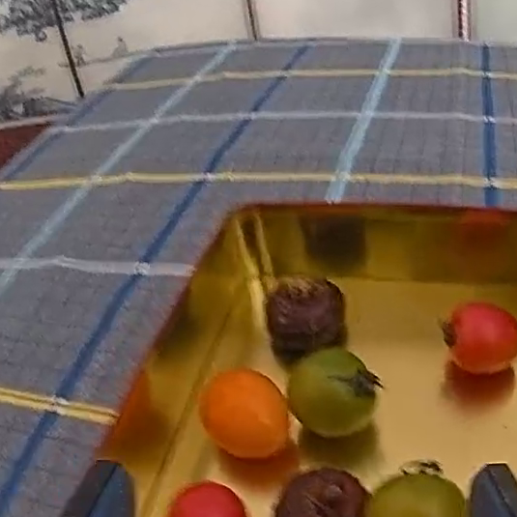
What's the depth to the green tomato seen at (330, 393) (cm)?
23 cm
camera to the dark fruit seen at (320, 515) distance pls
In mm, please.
198 mm
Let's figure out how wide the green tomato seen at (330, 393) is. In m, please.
0.03 m
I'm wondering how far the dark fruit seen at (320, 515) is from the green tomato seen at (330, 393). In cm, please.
5 cm
